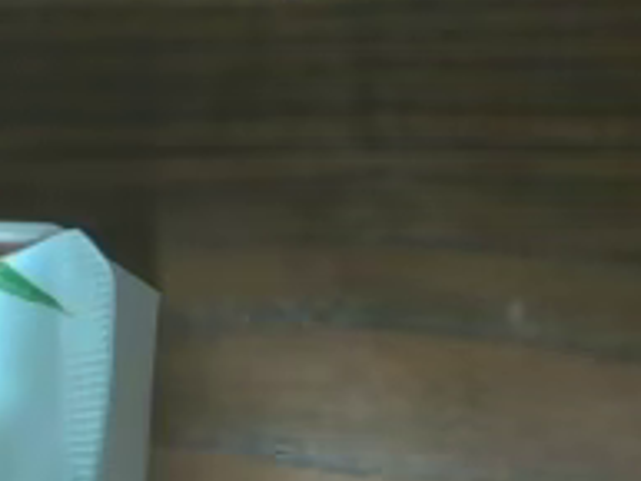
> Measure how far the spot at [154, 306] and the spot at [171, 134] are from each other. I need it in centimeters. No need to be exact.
about 3 centimeters
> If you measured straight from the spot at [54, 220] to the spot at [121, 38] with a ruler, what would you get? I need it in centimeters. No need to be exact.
about 4 centimeters
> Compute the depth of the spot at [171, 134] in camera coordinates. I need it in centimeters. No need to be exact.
about 20 centimeters
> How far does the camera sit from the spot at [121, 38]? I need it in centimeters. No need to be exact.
about 20 centimeters
